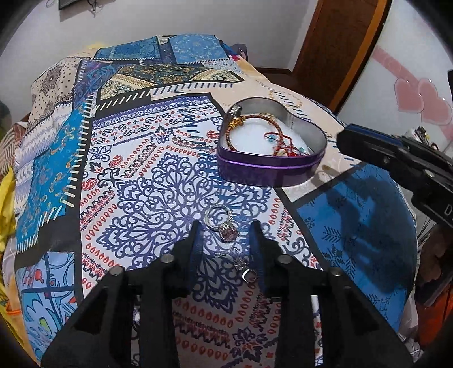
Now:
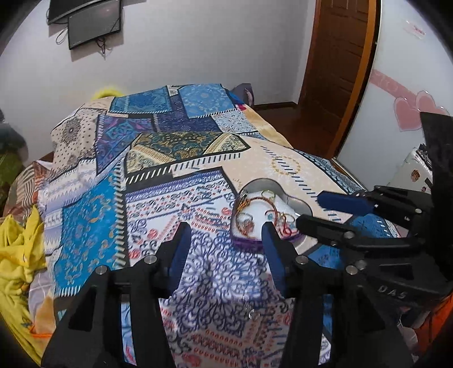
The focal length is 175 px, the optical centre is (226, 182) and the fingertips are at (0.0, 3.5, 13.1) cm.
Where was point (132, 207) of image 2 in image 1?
[98, 134]
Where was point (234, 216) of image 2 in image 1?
[223, 135]
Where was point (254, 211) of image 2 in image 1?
[250, 131]
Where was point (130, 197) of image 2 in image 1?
[98, 123]
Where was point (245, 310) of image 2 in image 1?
[237, 268]
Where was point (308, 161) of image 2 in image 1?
[309, 101]
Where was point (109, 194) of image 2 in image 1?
[75, 122]
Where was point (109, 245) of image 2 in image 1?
[63, 176]
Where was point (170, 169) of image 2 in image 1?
[149, 93]
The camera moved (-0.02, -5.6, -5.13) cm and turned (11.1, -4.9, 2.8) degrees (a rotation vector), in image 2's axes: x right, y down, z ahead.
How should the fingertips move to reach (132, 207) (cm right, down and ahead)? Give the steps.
In image 1: (98, 134)
Lens distortion: too large to triangulate
Depth by eye: about 23.5 cm
Right of the camera: about -14.3 cm
Down from the camera: about 3.8 cm
Offset = (right, down, depth) - fingertips = (-14.3, 3.8, 23.5) - (0.0, 3.5, 13.1) = (-14.3, 0.3, 10.4) cm
Between the fingers? no
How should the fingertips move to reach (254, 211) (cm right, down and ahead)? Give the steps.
In image 1: (250, 131)
Lens distortion: small
With the camera's turn undone = (250, 131) rotated by (-11.1, 4.9, -2.8) degrees = (263, 164)
Disparity in y = 164 - 211 = -47 px
Pixels from centre = 164 - 182 = -18 px
Depth = (focal length * move down - pixels from centre * move ahead) / disparity = (175 * (-5.6) - (-18) * (-5.13)) / (-47) = (-980 - 92.34) / (-47) = -1072.34 / (-47) = 22.8 cm
Right of the camera = (x - centre x) * depth / focal length = (254 - 226) * 22.8 / 175 = 3.6 cm
Down from the camera = (y - centre y) * depth / focal length = (211 - 182) * 22.8 / 175 = 3.8 cm
Offset = (right, down, depth) - fingertips = (3.6, 3.8, 22.8) - (0.0, 3.5, 13.1) = (3.6, 0.3, 9.7) cm
Between the fingers? no
